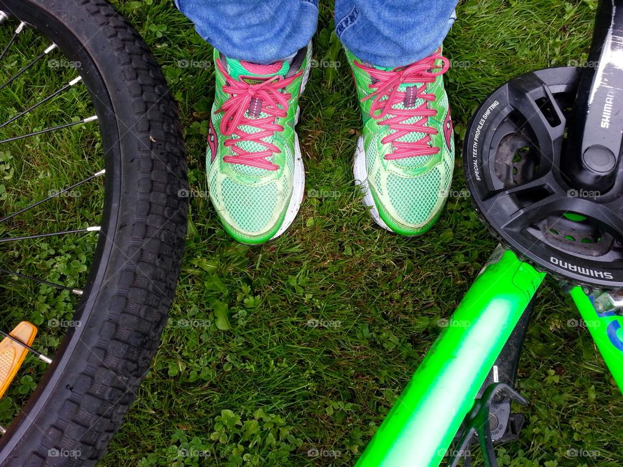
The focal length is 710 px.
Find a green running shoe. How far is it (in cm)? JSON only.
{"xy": [256, 146], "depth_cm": 76.9}
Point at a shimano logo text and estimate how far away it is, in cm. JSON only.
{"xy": [581, 269], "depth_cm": 61.0}
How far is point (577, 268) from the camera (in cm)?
61.0
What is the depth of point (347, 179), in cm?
84.2
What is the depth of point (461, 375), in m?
0.66
